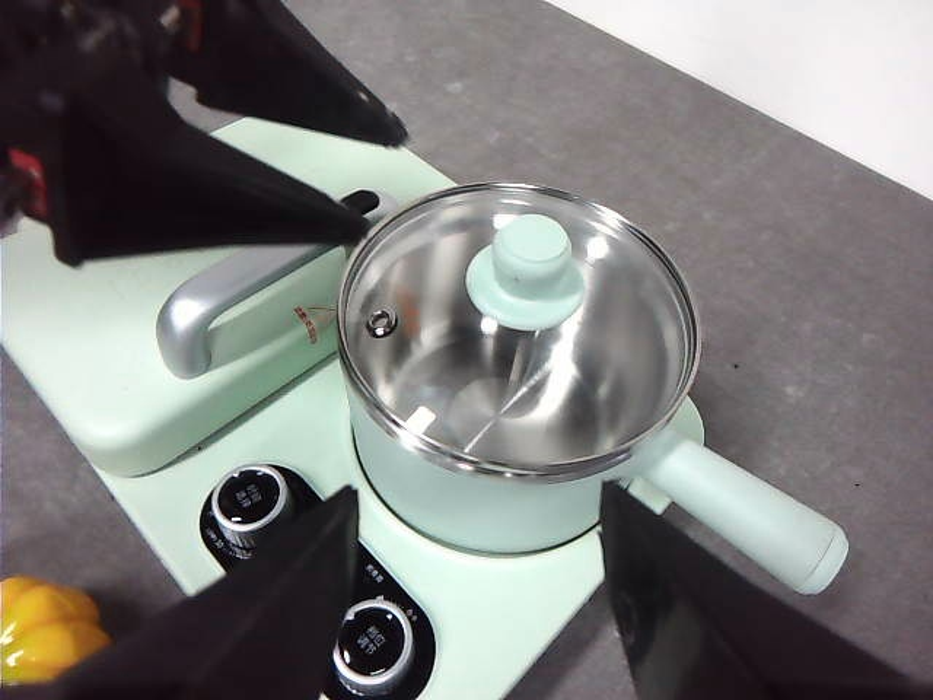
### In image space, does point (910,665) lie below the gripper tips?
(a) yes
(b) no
a

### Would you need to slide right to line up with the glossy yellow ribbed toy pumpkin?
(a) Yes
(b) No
b

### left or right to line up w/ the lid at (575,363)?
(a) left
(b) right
b

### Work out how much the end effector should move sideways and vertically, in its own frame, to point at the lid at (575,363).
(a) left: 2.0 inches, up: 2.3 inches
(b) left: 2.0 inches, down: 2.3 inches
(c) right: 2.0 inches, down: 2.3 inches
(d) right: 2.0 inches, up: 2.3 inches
c

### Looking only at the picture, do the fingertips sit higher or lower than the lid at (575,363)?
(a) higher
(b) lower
b

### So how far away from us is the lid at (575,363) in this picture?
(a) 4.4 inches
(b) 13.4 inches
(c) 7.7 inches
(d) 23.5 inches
b

